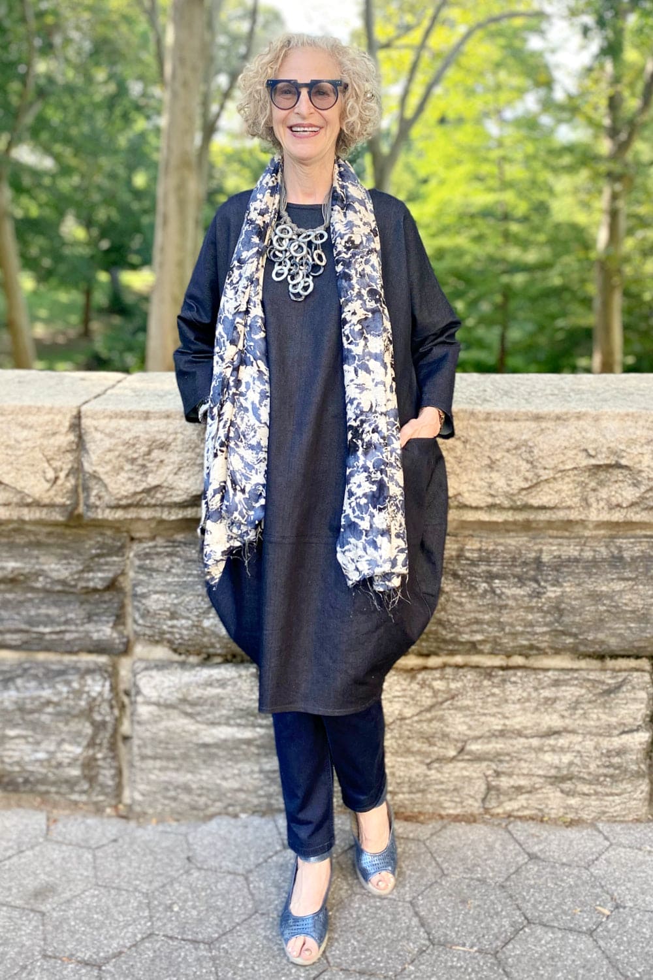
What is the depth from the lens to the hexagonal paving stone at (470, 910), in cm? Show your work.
Edges: (416, 907), (524, 922)
Actual span across the view ~ 27.4 cm
Span in pixels = sqrt((524 - 416)**2 + (922 - 907)**2) = 109 px
Focal length ~ 880 px
Distance from the camera = focal length * actual span / span in pixels = 880 * 27.4 / 109 = 221.2 cm
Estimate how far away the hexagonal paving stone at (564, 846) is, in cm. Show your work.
Edges: (515, 839), (609, 843)
Actual span across the view ~ 26.9 cm
Span in pixels = sqrt((609 - 515)**2 + (843 - 839)**2) = 94 px
Distance from the camera = focal length * actual span / span in pixels = 880 * 26.9 / 94 = 251.8 cm
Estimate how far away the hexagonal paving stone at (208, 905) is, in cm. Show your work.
Edges: (151, 905), (253, 905)
Actual span across the view ~ 26.4 cm
Span in pixels = 253 - 151 = 102 px
Distance from the camera = focal length * actual span / span in pixels = 880 * 26.4 / 102 = 227.8 cm
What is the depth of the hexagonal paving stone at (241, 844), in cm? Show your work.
Edges: (189, 848), (283, 844)
Actual span across the view ~ 27.3 cm
Span in pixels = sqrt((283 - 189)**2 + (848 - 844)**2) = 94 px
Distance from the camera = focal length * actual span / span in pixels = 880 * 27.3 / 94 = 255.6 cm
